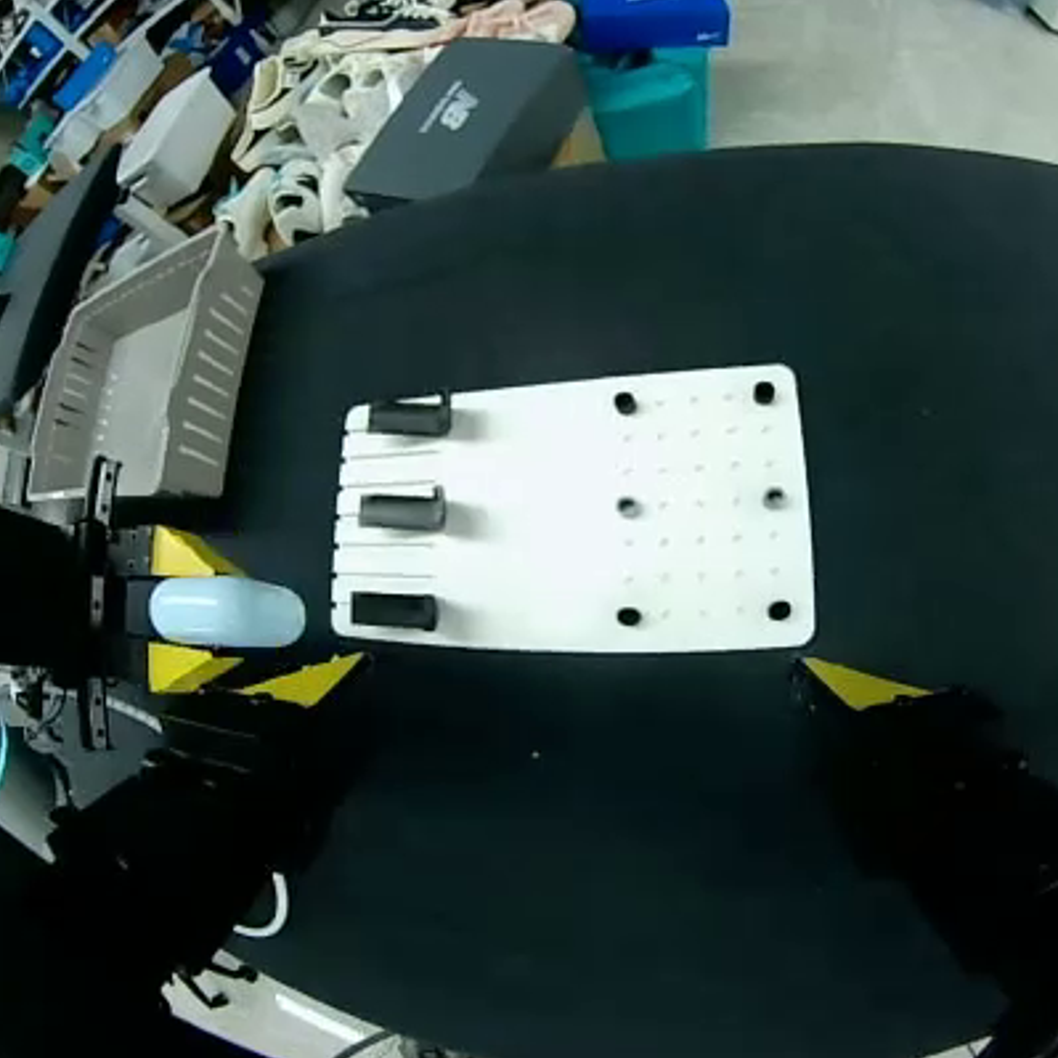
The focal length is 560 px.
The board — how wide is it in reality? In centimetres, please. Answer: Somewhere near 15.9cm.
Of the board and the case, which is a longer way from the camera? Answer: Probably the board.
